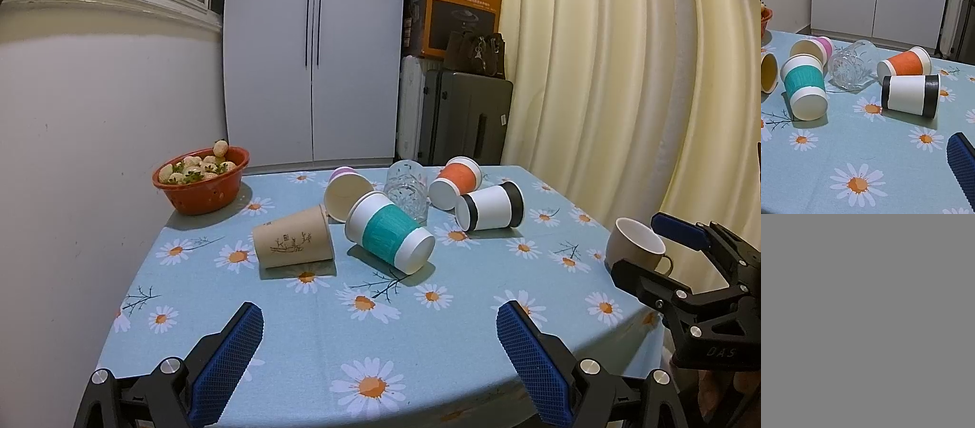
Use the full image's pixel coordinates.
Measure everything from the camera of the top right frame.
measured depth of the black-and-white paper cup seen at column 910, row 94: 13.8 inches
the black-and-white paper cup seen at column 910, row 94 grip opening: 2.3 inches
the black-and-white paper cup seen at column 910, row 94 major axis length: 3.5 inches
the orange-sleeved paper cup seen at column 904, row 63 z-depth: 16.9 inches
